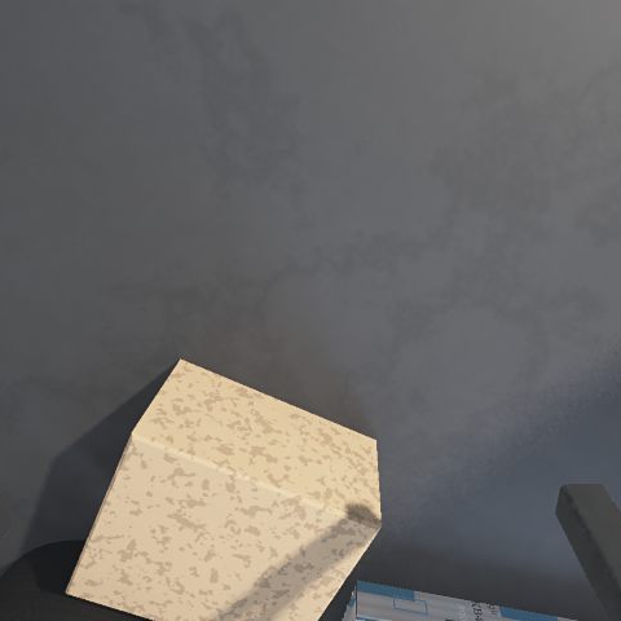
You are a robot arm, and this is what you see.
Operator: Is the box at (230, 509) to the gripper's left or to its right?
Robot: I'd say left.
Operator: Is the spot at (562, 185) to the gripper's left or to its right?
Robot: I'd say right.
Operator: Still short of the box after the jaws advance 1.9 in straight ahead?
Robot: No.
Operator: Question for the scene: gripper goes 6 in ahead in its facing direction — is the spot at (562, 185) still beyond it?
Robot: No.
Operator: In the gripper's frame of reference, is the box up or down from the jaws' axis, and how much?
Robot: Should be 1.2 in down.
